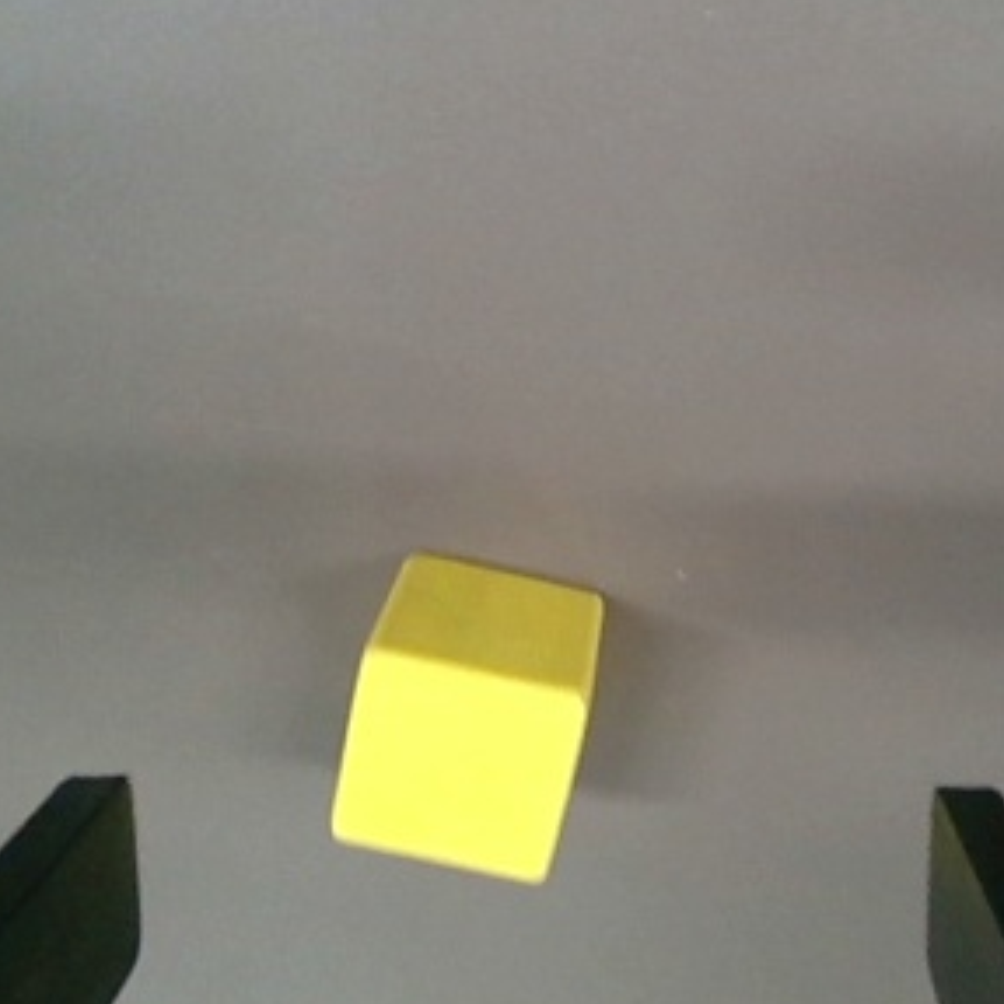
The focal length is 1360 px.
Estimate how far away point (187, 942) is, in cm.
37.2
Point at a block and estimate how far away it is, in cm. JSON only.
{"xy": [474, 711], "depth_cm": 28.9}
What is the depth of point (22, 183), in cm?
31.3
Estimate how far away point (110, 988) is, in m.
0.144
